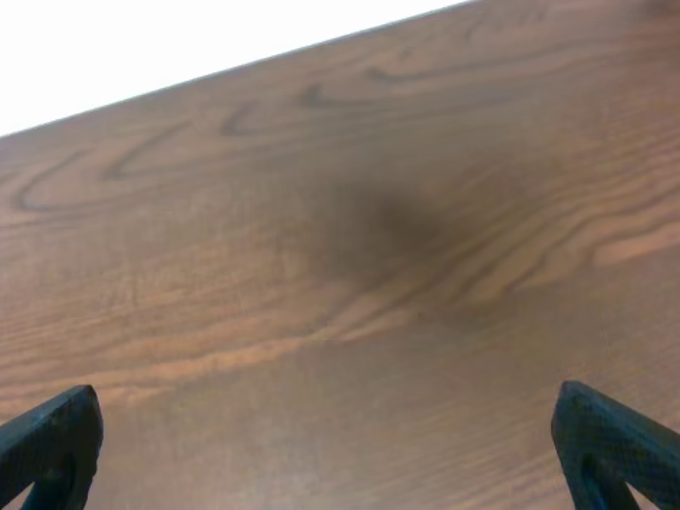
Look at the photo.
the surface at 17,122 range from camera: 51.2 cm.
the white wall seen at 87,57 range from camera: 46.6 cm.
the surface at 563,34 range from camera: 50.8 cm.
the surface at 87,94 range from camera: 50.4 cm.
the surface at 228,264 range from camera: 42.2 cm.
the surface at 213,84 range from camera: 52.6 cm.
